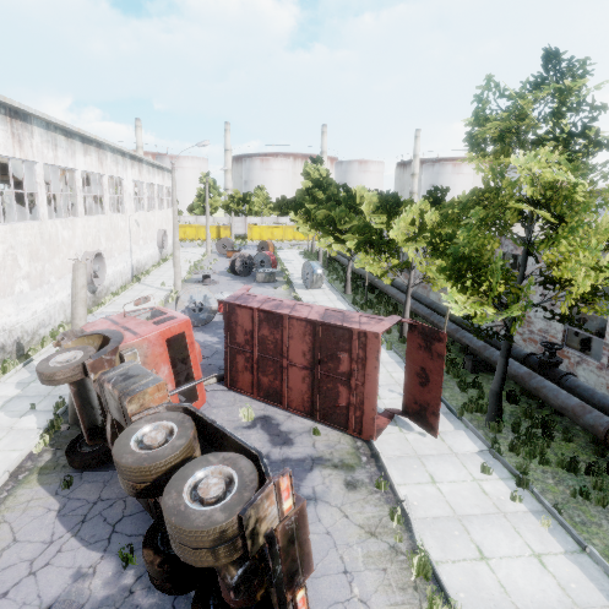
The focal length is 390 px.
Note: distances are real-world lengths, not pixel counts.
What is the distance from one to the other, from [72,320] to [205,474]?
756 centimetres

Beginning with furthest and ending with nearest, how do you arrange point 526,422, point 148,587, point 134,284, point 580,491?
1. point 134,284
2. point 526,422
3. point 580,491
4. point 148,587

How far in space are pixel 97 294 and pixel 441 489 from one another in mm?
21916

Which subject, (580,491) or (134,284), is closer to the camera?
(580,491)

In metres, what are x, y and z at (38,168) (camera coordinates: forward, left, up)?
(16.71, 11.96, 6.13)

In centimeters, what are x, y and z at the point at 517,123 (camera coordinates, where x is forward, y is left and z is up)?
(1024, -560, 481)

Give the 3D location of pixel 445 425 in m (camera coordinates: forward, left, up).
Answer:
(12.02, -4.11, -3.52)

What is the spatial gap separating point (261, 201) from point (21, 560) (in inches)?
2654

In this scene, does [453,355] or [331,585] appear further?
[453,355]

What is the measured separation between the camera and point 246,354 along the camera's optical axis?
1294cm

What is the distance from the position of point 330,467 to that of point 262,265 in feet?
84.5

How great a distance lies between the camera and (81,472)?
31.1 feet

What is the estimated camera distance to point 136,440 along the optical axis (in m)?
6.40

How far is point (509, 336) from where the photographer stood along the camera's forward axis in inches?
423

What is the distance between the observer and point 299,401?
477 inches

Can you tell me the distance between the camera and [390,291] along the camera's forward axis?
2419 centimetres

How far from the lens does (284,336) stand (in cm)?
1186

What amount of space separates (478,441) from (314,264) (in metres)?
19.3

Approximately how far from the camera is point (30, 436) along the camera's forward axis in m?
10.7

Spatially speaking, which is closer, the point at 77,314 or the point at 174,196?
the point at 77,314

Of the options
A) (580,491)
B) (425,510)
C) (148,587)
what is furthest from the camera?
(580,491)

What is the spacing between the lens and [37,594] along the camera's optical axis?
21.8 ft

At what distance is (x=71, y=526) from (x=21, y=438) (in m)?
4.15
